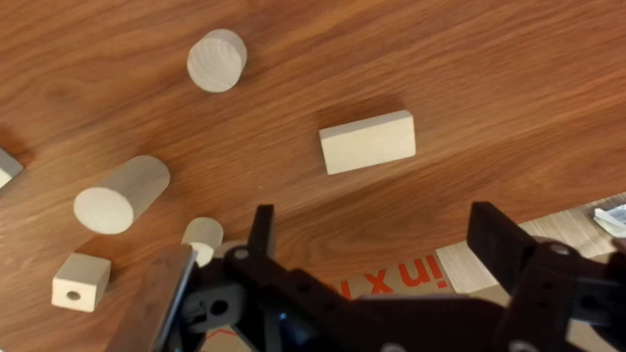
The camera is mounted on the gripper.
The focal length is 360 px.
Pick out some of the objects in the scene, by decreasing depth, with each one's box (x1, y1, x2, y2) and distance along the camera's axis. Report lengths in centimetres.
- cardboard box: [201, 252, 454, 352], 30.3 cm
- wooden cube with hole: [52, 253, 112, 312], 26.9 cm
- wooden cylinder: [181, 217, 224, 267], 26.7 cm
- rectangular wooden block: [319, 110, 416, 175], 23.6 cm
- wooden cylinder: [74, 155, 170, 234], 20.0 cm
- wooden cylinder: [187, 29, 247, 92], 19.1 cm

